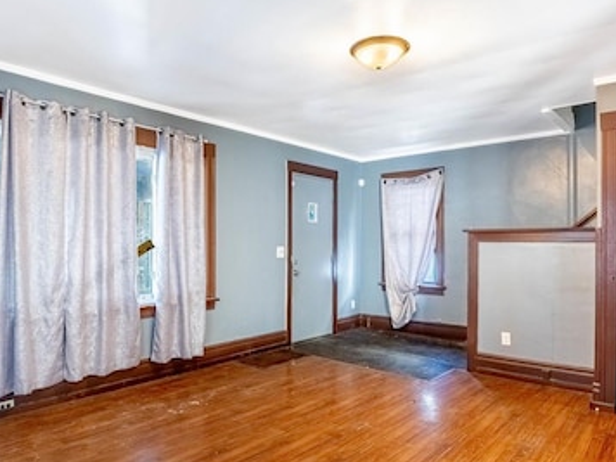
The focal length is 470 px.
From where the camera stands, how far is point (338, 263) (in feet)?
21.7

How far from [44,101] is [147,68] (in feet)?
2.82

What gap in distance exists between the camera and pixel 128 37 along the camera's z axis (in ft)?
9.31

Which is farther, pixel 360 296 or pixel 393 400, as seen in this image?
pixel 360 296

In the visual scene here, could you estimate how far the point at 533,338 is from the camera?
4.44 m

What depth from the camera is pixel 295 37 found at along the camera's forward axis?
2.93m

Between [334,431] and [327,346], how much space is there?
2.52 m

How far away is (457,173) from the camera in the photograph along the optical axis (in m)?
6.24

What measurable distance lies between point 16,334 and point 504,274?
13.6ft

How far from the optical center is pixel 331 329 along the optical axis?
6417 mm

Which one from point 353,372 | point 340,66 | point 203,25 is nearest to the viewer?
point 203,25

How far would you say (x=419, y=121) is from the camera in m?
5.04

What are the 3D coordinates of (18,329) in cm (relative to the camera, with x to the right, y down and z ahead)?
(-205, 70, 312)

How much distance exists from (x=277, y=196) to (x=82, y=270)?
258cm

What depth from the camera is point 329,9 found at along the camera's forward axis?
2598 millimetres

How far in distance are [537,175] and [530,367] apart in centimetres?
233

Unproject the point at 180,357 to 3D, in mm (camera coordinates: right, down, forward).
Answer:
(-1205, 1192, 4298)

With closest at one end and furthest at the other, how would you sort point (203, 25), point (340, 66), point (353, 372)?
point (203, 25) → point (340, 66) → point (353, 372)

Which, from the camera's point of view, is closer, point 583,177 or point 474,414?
point 474,414

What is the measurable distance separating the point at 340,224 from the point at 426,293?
1476mm

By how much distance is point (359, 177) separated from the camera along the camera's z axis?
23.2ft

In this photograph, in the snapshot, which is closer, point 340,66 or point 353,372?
point 340,66

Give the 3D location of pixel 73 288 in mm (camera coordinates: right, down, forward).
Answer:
(-1806, 443, 3442)
